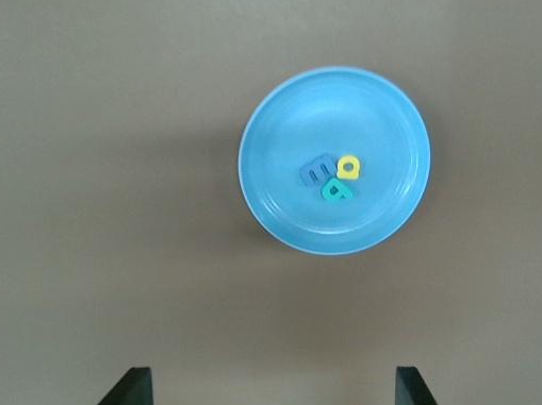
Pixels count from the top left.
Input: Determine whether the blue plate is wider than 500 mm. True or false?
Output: false
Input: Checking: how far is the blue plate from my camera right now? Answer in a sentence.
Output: I'd estimate 422 mm.
